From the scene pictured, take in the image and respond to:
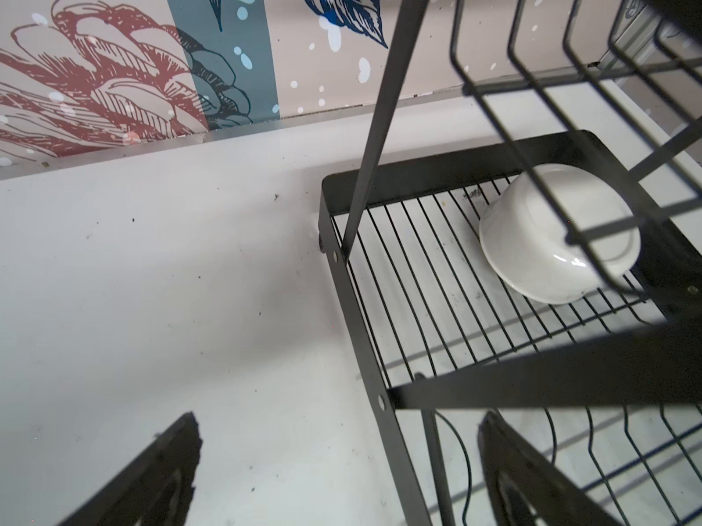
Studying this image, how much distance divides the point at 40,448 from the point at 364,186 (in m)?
0.27

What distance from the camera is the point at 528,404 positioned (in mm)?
77

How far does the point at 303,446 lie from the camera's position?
0.704 ft

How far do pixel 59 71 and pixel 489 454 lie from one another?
0.41 m

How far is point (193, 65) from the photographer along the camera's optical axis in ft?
0.96

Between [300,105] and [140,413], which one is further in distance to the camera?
[300,105]

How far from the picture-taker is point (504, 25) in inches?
15.53

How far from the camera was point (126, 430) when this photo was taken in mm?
202

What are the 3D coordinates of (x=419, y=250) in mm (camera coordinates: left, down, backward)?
(-65, -11, -292)

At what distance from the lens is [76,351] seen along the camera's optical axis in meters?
0.22

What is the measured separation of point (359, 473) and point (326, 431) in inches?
1.33

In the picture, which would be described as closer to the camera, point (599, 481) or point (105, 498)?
point (105, 498)

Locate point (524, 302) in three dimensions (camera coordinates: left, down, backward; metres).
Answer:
(-0.160, 0.034, -0.285)

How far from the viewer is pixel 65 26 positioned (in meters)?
0.23

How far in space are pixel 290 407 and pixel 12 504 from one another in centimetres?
17.7

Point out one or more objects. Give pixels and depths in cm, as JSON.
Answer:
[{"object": "bench", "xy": [98, 296], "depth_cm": 23.4}]

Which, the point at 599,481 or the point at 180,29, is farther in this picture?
the point at 180,29

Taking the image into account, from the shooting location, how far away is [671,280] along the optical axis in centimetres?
27.0
